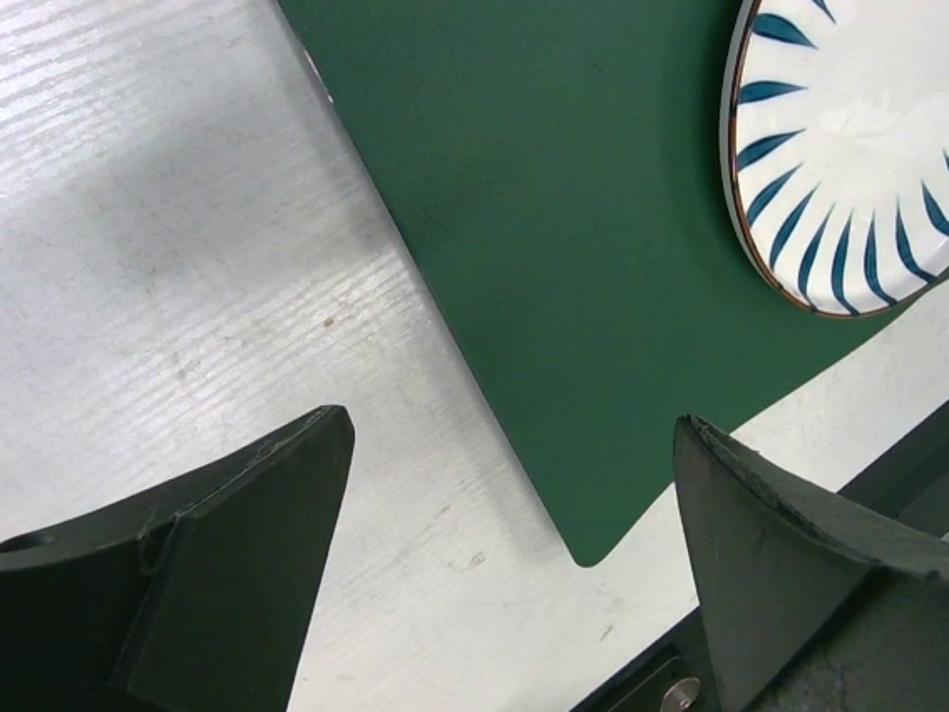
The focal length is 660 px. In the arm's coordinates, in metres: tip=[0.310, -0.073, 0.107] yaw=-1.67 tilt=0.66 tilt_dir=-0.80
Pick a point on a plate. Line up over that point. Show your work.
Plate: at (894, 67)
Spot straight below the gripper: (399, 305)
Offset right in the image ≈ 0.219 m
Offset up in the image ≈ 0.078 m
Image right, in the arm's axes = (cos(yaw), sin(yaw)) = (cos(-1.67), sin(-1.67)) = (-0.099, -0.995)
Image up, in the arm's axes = (-sin(yaw), cos(yaw)) = (0.995, -0.099)
Move = offset right · image right + offset up · image up = 0.219 · (-0.099, -0.995) + 0.078 · (0.995, -0.099) = (0.056, -0.226) m
New position = tip + move = (0.310, -0.073) + (0.056, -0.226) = (0.366, -0.299) m
Length of the move = √(0.056² + (-0.226)²) = 0.233 m
Already lined up (within 0.02 m)? 0.233 ≥ 0.02, so no
